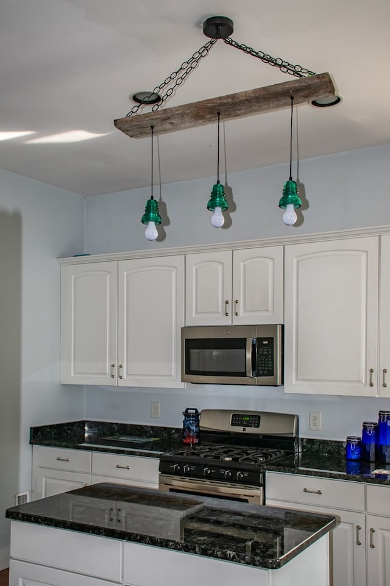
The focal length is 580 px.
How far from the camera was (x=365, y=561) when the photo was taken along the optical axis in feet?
9.67

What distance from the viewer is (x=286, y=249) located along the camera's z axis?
3521 mm

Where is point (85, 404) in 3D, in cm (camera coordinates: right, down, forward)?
(-90, 91, 472)

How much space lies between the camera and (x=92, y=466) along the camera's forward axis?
389 centimetres

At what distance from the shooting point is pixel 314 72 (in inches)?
102

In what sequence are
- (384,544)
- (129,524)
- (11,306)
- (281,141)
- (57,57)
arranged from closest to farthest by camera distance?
(129,524) → (57,57) → (384,544) → (281,141) → (11,306)

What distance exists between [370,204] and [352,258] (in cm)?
50

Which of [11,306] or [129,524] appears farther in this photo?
[11,306]

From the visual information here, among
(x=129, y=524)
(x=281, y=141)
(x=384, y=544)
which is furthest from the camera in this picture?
(x=281, y=141)

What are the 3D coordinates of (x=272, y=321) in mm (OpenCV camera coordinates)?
(477, 177, 3564)

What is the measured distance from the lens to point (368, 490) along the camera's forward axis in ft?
9.64

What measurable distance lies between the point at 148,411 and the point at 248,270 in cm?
145

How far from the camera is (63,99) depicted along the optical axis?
2.86 meters

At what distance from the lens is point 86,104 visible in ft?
9.55

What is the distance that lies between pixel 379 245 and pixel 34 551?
2319 millimetres

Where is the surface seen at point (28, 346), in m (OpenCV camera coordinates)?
(-1.21, 0.39, 4.21)

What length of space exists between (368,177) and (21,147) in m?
2.17

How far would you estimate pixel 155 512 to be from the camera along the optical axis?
7.02 feet

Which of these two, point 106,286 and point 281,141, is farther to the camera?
point 106,286

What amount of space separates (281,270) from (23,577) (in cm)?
217

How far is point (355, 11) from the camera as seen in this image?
2.10 m

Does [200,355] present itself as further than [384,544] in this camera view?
Yes

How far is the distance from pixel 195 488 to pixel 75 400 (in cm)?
160
